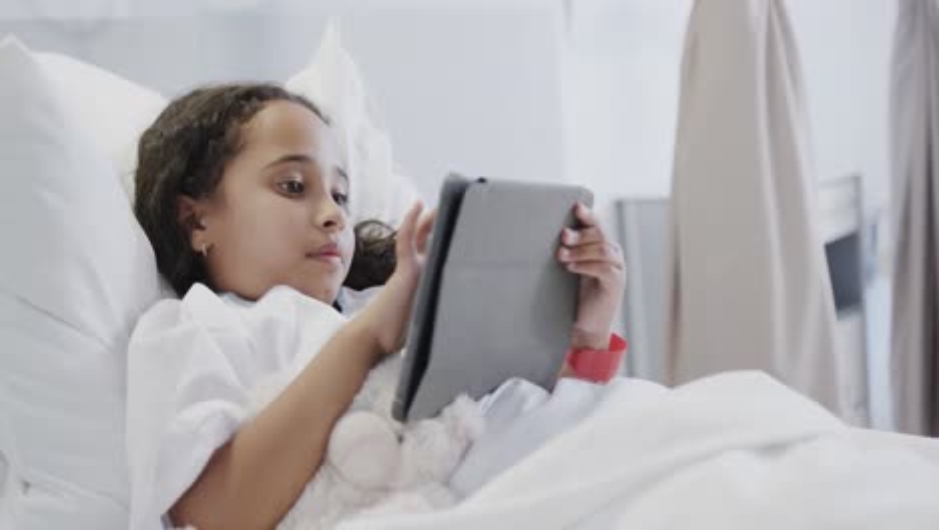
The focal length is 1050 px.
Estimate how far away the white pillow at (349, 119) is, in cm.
153.1
